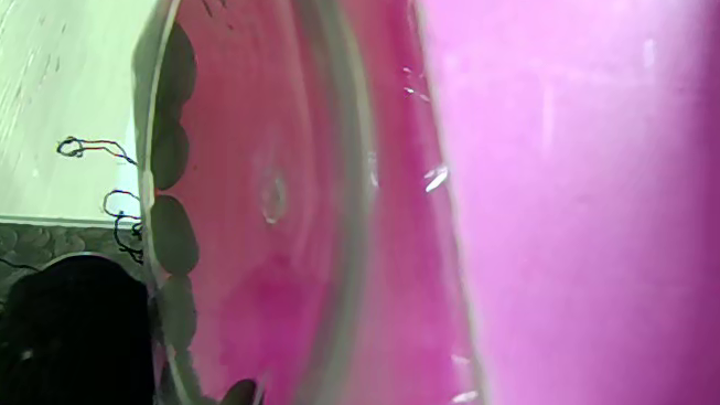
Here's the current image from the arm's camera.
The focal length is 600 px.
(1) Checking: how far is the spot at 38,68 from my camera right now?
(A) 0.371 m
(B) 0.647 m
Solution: (A)
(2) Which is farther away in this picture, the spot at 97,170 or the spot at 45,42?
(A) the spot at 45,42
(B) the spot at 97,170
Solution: (B)
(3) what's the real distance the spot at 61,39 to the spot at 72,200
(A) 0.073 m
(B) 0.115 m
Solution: (B)
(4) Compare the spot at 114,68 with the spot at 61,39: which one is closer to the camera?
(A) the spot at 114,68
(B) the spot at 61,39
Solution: (B)
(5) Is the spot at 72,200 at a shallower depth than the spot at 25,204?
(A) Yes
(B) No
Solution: (B)
